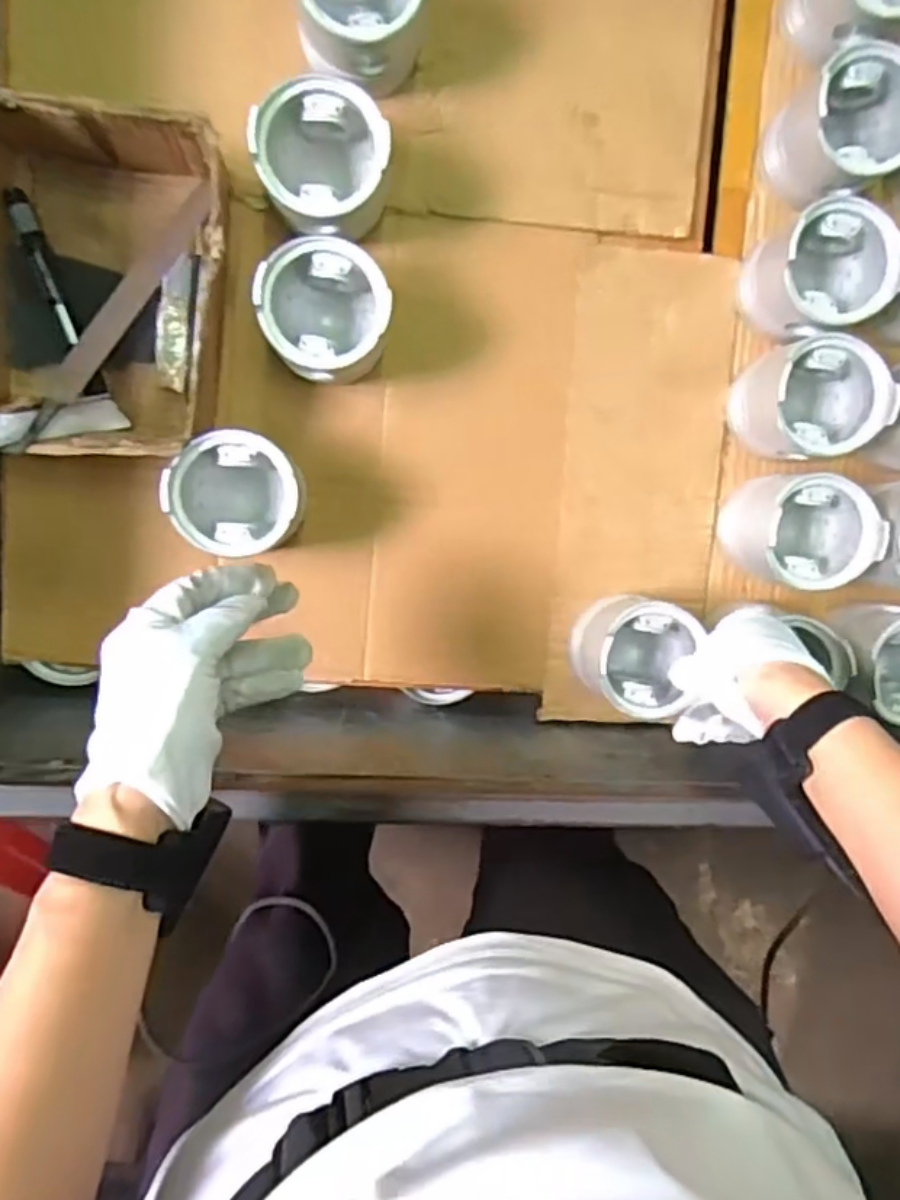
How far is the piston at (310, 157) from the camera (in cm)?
57.8
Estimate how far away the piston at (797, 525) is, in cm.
64.1
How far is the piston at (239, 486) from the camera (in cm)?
59.3
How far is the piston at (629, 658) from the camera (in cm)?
62.2
